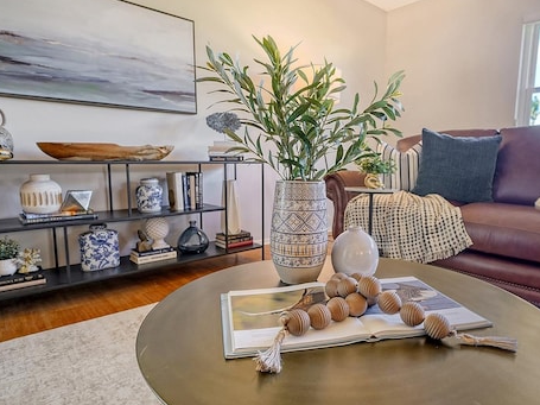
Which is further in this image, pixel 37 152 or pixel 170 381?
pixel 37 152

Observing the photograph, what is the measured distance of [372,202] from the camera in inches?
71.5

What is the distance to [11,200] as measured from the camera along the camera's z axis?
2027 mm

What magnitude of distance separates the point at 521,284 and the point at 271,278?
1186mm

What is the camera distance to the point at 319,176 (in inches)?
36.6

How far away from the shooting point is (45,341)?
4.89 feet

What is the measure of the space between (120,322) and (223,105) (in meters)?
1.71

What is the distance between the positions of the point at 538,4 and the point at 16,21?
3.67m

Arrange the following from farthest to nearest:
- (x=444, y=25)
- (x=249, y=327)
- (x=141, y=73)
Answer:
(x=444, y=25), (x=141, y=73), (x=249, y=327)

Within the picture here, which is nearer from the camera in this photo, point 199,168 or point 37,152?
point 37,152

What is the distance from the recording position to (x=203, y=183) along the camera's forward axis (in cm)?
266

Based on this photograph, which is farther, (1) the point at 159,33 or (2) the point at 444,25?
(2) the point at 444,25

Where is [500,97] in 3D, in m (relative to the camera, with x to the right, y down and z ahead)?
(2.09, -0.95, 2.96)

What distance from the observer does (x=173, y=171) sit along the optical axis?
8.35 ft

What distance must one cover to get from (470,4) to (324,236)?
3.41 metres

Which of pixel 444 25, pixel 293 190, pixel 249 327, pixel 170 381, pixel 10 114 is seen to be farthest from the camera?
pixel 444 25

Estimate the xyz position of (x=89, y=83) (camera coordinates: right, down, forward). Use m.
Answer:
(-1.03, -0.69, 2.17)

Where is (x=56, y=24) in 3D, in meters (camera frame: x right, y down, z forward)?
(-1.15, -0.97, 2.06)

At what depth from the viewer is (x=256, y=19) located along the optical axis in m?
2.81

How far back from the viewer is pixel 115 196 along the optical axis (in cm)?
232

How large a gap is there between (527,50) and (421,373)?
3.43m

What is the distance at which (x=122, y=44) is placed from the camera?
226 centimetres

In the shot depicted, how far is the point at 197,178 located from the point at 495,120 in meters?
2.68
